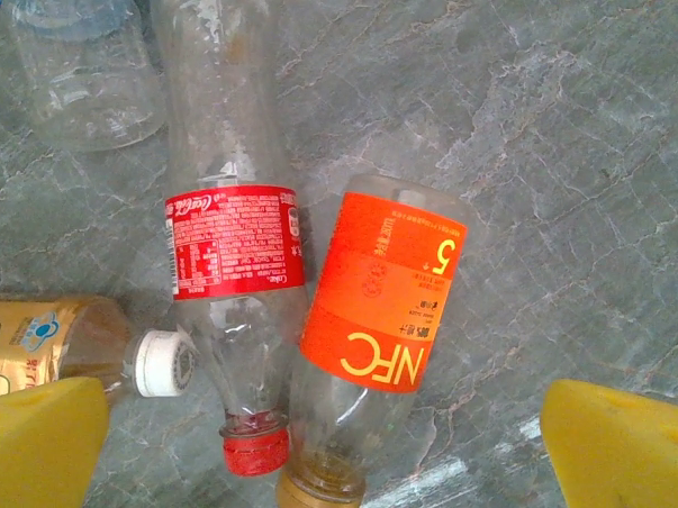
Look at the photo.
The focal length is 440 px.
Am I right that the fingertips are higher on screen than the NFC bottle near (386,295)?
Nope.
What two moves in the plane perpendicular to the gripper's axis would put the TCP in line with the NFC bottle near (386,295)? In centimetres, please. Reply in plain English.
To center the NFC bottle near (386,295) on the tool axis, the gripper moves 2.5 centimetres right and 2.7 centimetres down.
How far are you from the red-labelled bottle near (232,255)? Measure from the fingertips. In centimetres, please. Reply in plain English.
The distance separating the red-labelled bottle near (232,255) from the fingertips is 10.0 centimetres.
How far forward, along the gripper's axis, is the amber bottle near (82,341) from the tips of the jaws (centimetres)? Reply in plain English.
The approach-axis offset between the TCP and the amber bottle near (82,341) is 8.4 centimetres.
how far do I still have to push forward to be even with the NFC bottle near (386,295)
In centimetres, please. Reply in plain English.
Along where the gripper points, the separation between its tips and the NFC bottle near (386,295) is 8.0 centimetres.
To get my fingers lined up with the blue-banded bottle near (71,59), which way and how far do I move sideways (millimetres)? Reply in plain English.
To line the gripper up with the blue-banded bottle near (71,59), it needs to move 115 millimetres left.
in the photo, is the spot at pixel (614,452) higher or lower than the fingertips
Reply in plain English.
The spot at pixel (614,452) is lower in the photo.
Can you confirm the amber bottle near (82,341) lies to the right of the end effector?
nope
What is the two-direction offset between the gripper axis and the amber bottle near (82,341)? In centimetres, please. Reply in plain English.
The alignment correction needed for the amber bottle near (82,341) in gripper coordinates is 10.7 centimetres left and 5.4 centimetres down.
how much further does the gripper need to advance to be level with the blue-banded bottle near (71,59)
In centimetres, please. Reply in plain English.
Projected onto the approach axis, the distance from the fingertips to the blue-banded bottle near (71,59) comes to 14.4 centimetres.
